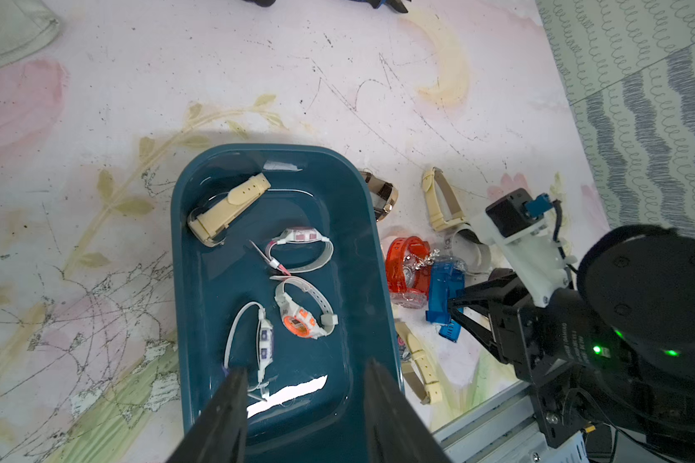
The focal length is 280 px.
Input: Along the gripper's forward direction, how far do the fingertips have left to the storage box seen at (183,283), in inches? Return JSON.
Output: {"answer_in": 3.4}
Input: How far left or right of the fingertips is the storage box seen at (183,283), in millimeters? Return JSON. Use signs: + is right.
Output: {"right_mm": -81}
